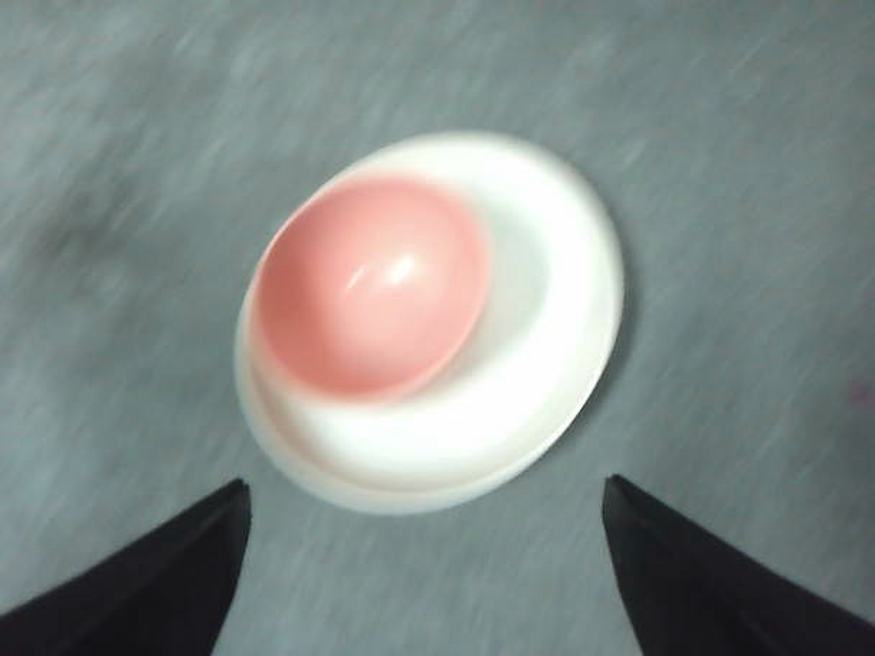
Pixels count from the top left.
> What distance is the bowl located at (374, 276) from the robot's fingertips, in millimetres?
269 mm
> Is the white plate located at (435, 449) inside 510 mm of the manipulator's finger tips? Yes or no?
yes
